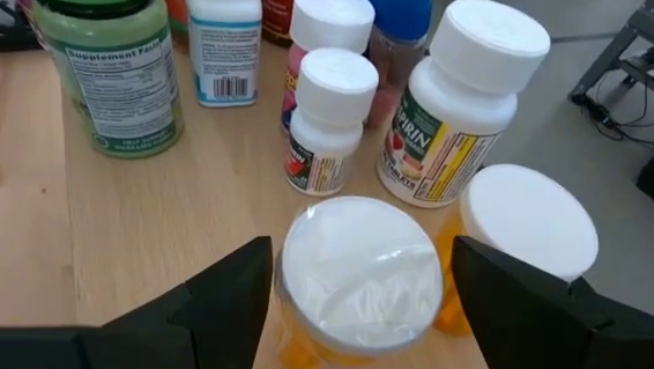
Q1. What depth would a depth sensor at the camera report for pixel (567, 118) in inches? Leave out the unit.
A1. 83.6

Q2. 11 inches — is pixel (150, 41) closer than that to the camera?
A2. Yes.

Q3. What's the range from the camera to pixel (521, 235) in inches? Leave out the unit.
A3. 4.7

